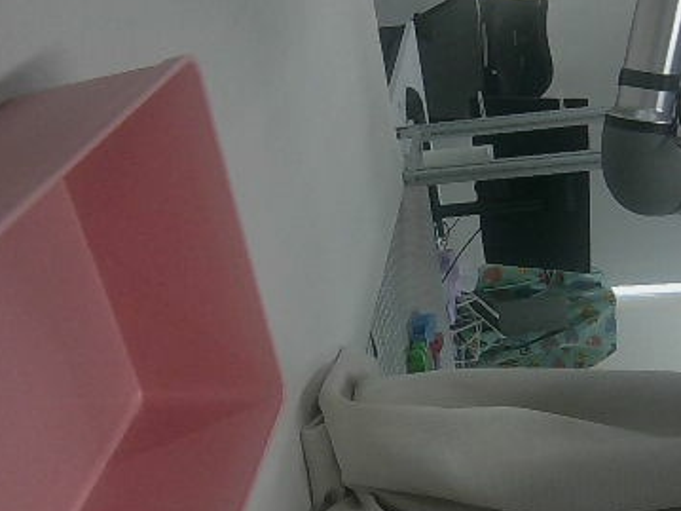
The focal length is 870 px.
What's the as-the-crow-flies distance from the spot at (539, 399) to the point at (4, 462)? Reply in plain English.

The 3D distance between the spot at (539, 399) and the point at (4, 462) comes to 607mm.

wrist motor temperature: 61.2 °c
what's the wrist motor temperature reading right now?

the wrist motor is reading 61.2 °c.

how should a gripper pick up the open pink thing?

pinch one of its thin side walls gently from above the rim so it doesn't bend or tip.

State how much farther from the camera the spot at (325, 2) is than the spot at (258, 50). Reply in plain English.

The additional distance from the camera to the spot at (325, 2), beyond the spot at (258, 50), is 318mm.

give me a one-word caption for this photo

container

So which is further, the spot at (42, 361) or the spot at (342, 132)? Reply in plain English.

Of the spot at (42, 361) and the spot at (342, 132), the camera is farther from the spot at (342, 132).

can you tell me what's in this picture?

it's a sideways view of a room with an open container on a pale surface up close, some draped light fabric, and metal bars, dark furniture and a patterned cloth in the background.

